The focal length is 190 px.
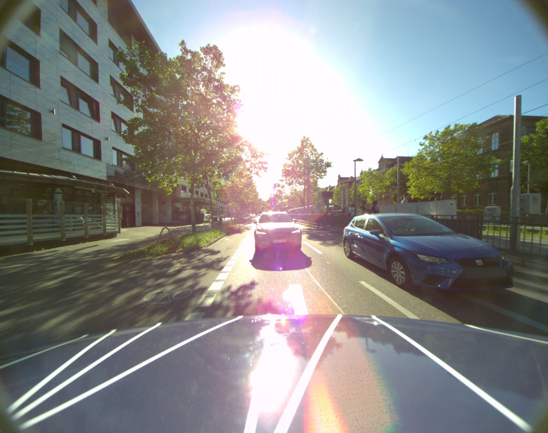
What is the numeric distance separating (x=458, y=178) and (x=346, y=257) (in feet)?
125

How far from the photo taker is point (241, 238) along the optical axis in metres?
13.5

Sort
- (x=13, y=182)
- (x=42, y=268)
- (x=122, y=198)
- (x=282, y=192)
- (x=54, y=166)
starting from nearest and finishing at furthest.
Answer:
(x=42, y=268) < (x=13, y=182) < (x=54, y=166) < (x=122, y=198) < (x=282, y=192)

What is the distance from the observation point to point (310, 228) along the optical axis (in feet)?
62.5

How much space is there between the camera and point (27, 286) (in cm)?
453

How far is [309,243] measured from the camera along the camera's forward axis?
10331 mm

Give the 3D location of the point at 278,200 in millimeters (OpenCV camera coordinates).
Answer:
(1263, -5840, 62955)

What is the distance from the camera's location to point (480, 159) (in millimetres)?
28164

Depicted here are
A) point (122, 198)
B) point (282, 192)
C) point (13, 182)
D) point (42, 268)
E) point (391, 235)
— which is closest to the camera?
point (391, 235)

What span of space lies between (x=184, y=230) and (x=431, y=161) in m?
35.0

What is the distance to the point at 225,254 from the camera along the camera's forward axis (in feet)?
27.3

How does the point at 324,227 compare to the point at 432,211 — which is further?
the point at 324,227

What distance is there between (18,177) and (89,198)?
4.44 metres

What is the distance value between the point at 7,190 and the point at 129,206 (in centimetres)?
1127

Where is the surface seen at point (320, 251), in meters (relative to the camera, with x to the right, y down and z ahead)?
(1.96, 1.41, 8.34)

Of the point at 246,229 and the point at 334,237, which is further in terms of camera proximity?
the point at 246,229

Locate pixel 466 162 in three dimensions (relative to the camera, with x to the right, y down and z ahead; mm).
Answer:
(27181, -8033, 27382)

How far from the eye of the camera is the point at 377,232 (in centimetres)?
475

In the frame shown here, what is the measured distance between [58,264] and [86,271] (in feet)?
5.96

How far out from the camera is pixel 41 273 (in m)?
5.46

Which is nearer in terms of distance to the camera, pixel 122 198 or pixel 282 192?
pixel 122 198

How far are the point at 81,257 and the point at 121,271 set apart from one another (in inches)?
130

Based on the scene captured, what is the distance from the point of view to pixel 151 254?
7350 mm
